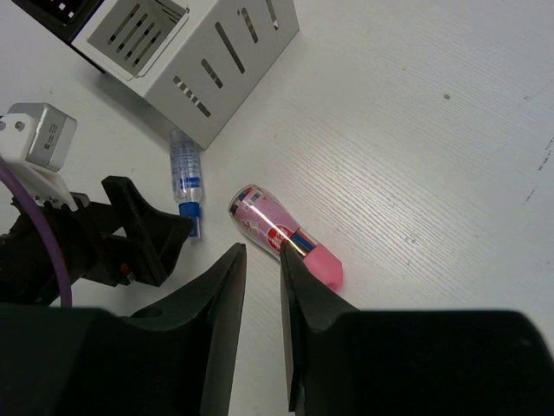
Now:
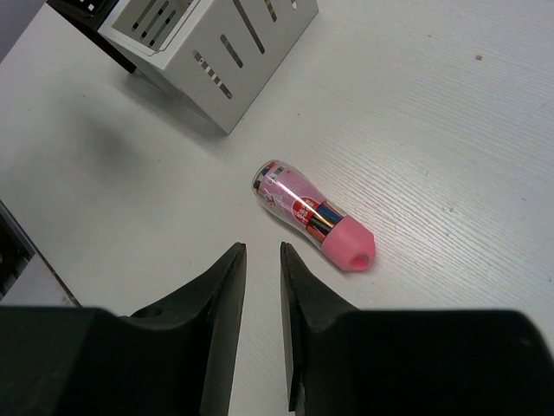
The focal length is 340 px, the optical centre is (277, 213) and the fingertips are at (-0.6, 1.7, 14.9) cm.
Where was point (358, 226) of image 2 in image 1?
[329, 255]
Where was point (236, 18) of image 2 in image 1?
[218, 43]
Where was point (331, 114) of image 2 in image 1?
[308, 139]
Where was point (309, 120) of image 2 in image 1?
[286, 143]
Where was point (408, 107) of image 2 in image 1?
[380, 139]
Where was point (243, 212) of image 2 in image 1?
[219, 231]
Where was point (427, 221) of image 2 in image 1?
[391, 250]
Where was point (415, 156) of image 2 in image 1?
[384, 187]
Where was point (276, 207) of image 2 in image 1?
[252, 232]
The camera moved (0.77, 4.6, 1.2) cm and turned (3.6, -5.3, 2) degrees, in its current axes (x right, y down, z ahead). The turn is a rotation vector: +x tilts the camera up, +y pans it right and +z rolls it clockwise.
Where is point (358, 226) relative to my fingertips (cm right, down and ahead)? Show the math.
In image 1: (329, 255)
Lens distortion: small
With the camera's turn undone = (329, 255) rotated by (-3.6, 5.3, -2) degrees = (364, 275)
Parallax in y = 275 - 226 = 49 px
Pixels from centre = 275 - 213 = 62 px
Depth = (focal length · move down - pixels from centre · move ahead) / parallax = (340 · 4.6 - 62 · 1.2) / 49 = (1564 - 74.4) / 49 = 1489.6 / 49 = 30.4 cm
Right of the camera = (x - centre x) · depth / focal length = (358 - 277) · 30.4 / 340 = 7.2 cm
Down from the camera = (y - centre y) · depth / focal length = (226 - 213) · 30.4 / 340 = 1.2 cm
Offset = (right, down, depth) - fingertips = (7.2, 1.2, 30.4) - (-0.6, 1.7, 14.9) = (7.8, -0.5, 15.5) cm
Between the fingers? no
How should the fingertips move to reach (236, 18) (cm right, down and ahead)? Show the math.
In image 1: (218, 43)
Lens distortion: small
With the camera's turn undone = (218, 43) rotated by (-3.6, 5.3, -2) degrees = (246, 72)
Parallax in y = 72 - 18 = 54 px
Pixels from centre = 72 - 213 = -141 px
Depth = (focal length · move down - pixels from centre · move ahead) / parallax = (340 · 4.6 - (-141) · 1.2) / 54 = (1564 - (-169.2)) / 54 = 1733.2 / 54 = 32.1 cm
Right of the camera ≈ -3.9 cm
Down from the camera ≈ -18.6 cm
Offset = (right, down, depth) - fingertips = (-3.9, -18.6, 32.1) - (-0.6, 1.7, 14.9) = (-3.3, -20.3, 17.2) cm
Between the fingers? no
